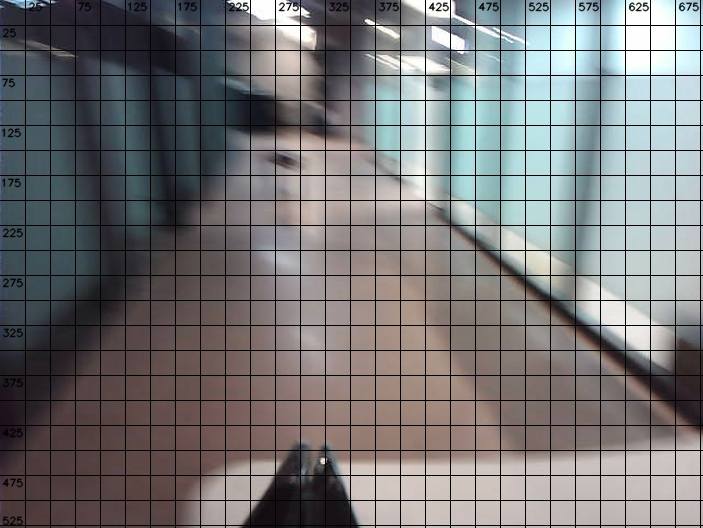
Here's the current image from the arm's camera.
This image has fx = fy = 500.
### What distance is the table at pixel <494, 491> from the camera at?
1.4 feet

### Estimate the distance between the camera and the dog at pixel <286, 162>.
17.1 feet

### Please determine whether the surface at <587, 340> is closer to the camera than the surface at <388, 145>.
Yes

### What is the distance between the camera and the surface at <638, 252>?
6.9 feet

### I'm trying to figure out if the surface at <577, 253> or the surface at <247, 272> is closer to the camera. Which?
The surface at <577, 253>

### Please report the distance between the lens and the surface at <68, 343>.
6.6 feet

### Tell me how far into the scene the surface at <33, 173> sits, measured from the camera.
5.8 feet

